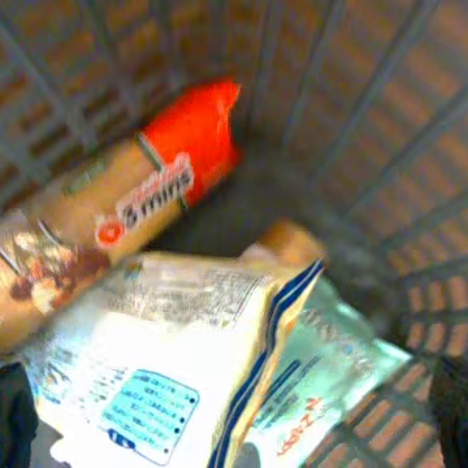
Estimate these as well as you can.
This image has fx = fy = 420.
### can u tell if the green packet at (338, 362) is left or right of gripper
right

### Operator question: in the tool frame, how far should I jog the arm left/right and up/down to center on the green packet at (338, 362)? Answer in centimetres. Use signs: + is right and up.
(6.7, -11.8)

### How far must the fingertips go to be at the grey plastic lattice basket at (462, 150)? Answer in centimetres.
15.3

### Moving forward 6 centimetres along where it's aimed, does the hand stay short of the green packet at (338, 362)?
Yep

